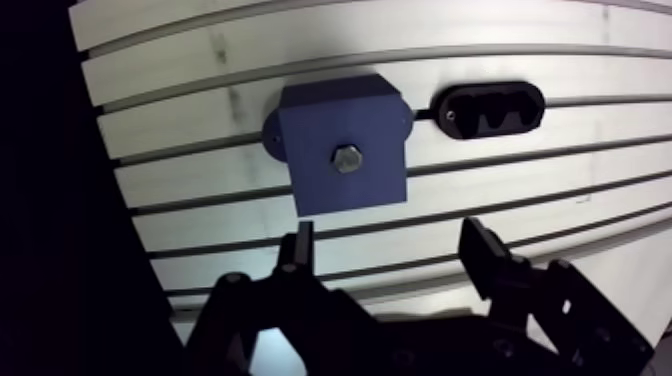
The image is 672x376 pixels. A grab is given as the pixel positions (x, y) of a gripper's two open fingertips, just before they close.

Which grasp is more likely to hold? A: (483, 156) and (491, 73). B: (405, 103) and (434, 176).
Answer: A

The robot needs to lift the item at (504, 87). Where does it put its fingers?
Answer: [[492, 80], [495, 145]]

